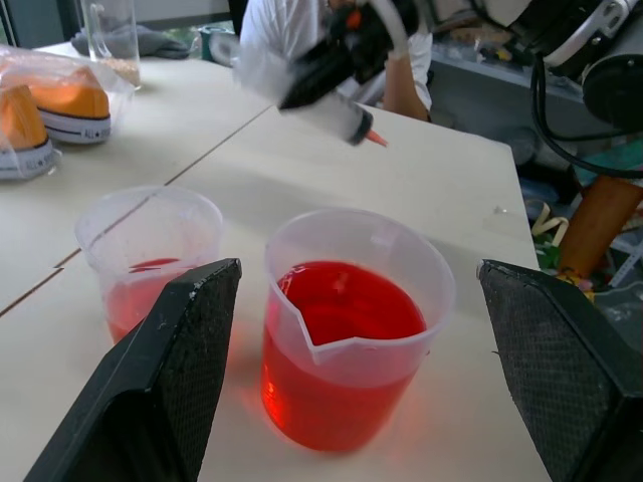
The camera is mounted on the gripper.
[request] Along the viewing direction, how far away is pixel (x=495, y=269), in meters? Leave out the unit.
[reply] 0.093
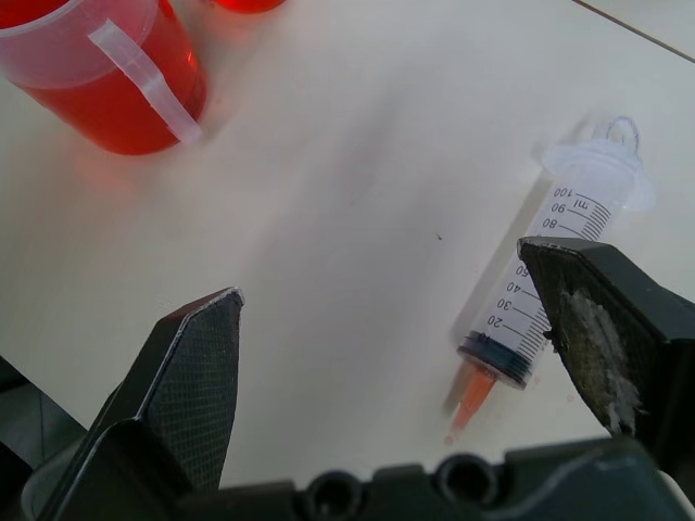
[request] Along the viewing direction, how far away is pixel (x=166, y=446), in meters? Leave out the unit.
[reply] 0.062
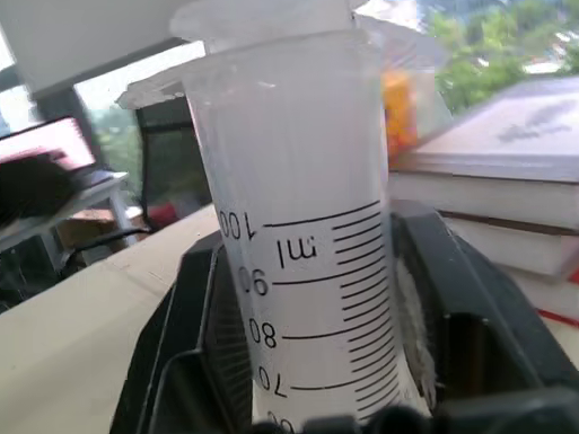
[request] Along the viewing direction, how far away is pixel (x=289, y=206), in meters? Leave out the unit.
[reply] 0.076
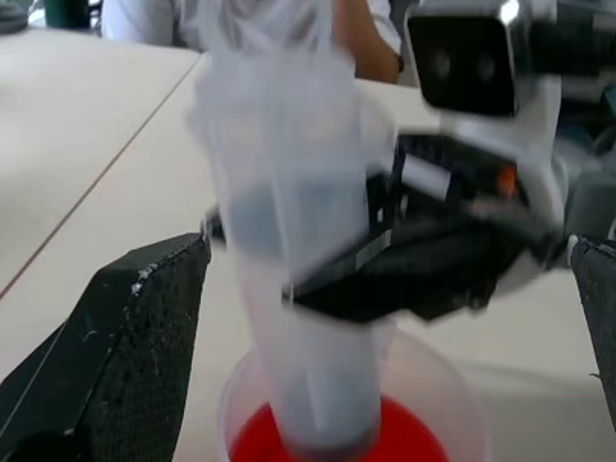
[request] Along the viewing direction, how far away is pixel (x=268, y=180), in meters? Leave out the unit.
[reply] 0.147
